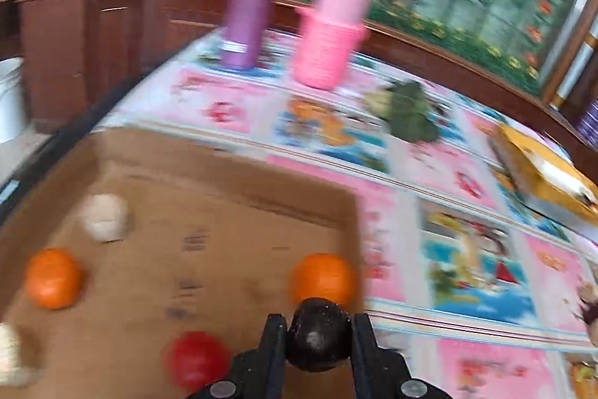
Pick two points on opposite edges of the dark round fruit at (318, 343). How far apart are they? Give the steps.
Physical size ≈ 2.7 cm
Endpoints: (316, 372), (323, 298)
Apparent size = √((323 - 316)² + (372 - 298)²) = 74 px
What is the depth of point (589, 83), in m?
1.135
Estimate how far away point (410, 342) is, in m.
0.206
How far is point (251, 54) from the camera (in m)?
0.406
